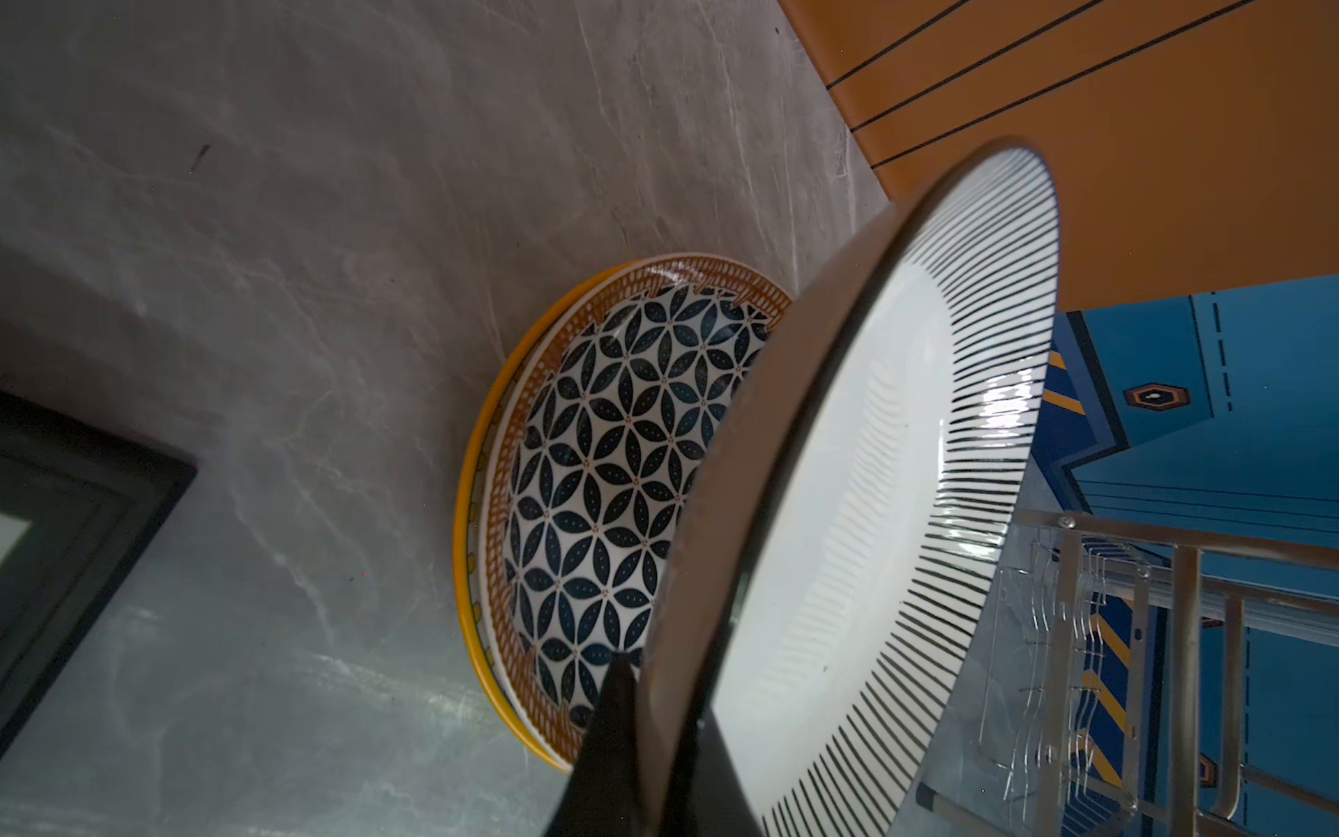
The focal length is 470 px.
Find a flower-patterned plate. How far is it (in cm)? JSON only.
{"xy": [625, 385], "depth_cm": 20.6}
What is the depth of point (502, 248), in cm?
19.2
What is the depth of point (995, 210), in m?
0.124
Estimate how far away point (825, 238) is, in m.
0.322
